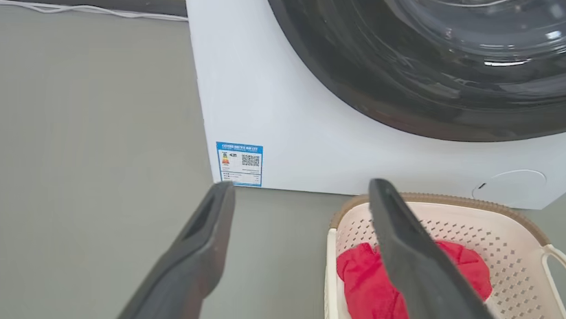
Is the spot at pixel (x=274, y=242) at less than 30 cm from the camera? True or false?
False
In three-dimensional space, how far apart are the basket located at (x=514, y=260) and the spot at pixel (x=240, y=163)?
About 42.6 cm, straight-line.
So which is further, the spot at pixel (x=240, y=163) or the spot at pixel (x=60, y=94)?
My answer is the spot at pixel (x=60, y=94).
For my depth test, please say which of the basket located at (x=514, y=260) and the spot at pixel (x=162, y=42) is the farther object.
The spot at pixel (x=162, y=42) is further away.
Which of the spot at pixel (x=140, y=212) and the spot at pixel (x=492, y=276) is at the front, depth-wise?
The spot at pixel (x=492, y=276), I think.
